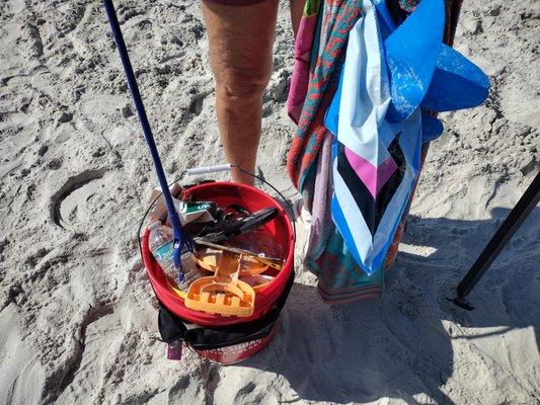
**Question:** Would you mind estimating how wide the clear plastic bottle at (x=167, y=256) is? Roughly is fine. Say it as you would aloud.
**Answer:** Six centimetres

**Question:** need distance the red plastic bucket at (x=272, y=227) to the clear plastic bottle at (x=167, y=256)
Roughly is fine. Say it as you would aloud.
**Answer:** Twenty-four centimetres

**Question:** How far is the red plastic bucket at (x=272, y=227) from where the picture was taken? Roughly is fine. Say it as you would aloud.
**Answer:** One hundred forty-five centimetres

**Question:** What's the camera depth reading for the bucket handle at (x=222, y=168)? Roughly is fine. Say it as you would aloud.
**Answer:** One hundred forty-one centimetres

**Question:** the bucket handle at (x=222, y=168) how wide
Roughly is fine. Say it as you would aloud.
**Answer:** Twenty-six centimetres

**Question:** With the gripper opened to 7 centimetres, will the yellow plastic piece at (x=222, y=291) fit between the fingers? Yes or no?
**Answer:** No

